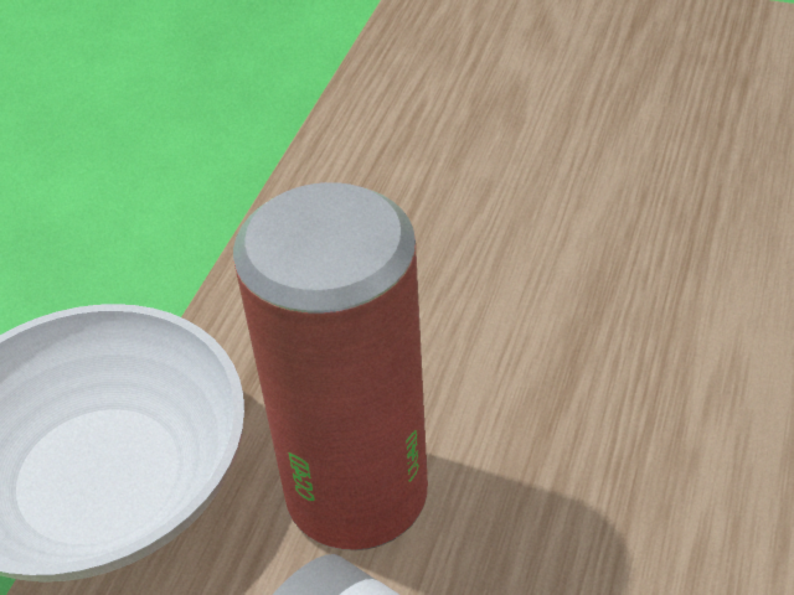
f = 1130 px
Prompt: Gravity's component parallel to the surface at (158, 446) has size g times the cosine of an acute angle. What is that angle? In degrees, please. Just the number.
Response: 90

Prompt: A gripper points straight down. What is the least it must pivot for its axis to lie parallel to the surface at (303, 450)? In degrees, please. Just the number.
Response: 0

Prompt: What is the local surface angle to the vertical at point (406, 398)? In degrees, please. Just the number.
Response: 0

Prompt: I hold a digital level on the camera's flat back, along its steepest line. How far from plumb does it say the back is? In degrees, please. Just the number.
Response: 46

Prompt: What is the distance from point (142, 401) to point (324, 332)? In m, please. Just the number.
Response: 0.158

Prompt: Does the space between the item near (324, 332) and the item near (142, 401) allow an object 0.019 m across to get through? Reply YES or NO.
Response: NO

